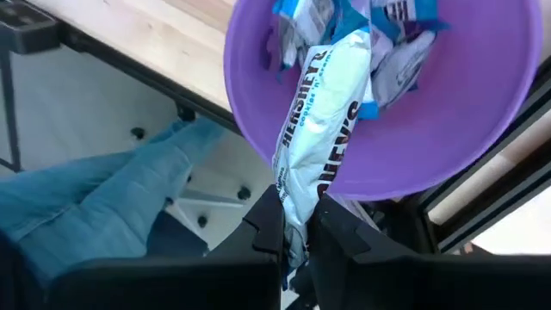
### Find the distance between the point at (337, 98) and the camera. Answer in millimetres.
Approximately 82 millimetres

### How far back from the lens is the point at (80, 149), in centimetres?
Approximately 169.5 centimetres

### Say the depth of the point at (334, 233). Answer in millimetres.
Approximately 68 millimetres

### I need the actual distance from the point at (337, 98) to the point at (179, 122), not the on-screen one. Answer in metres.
Approximately 1.186 metres

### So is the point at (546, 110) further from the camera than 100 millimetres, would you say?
Yes

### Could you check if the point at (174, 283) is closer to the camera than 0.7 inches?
No

